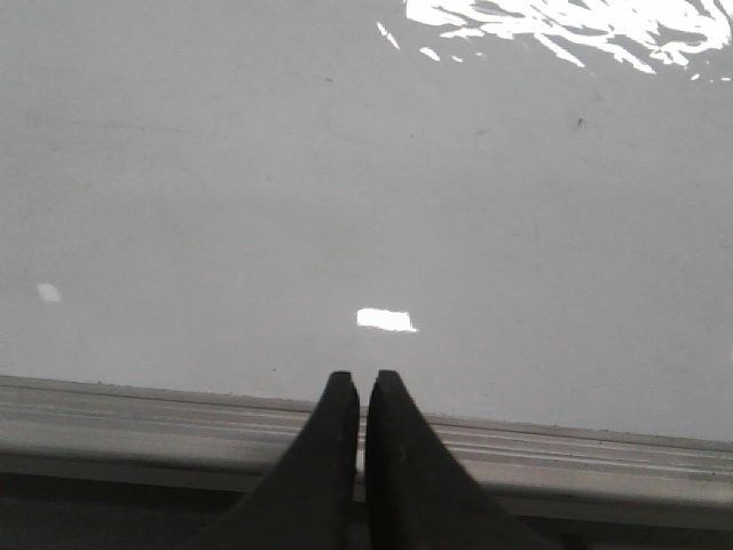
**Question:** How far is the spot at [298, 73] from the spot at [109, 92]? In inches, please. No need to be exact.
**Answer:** 2 inches

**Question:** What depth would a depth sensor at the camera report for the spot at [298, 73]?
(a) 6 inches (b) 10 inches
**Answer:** (a) 6 inches

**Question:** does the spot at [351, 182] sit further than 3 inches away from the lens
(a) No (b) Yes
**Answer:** (b) Yes

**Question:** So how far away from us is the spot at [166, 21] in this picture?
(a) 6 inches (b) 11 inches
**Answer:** (a) 6 inches

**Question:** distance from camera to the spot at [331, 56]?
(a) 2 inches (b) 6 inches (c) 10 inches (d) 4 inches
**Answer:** (b) 6 inches

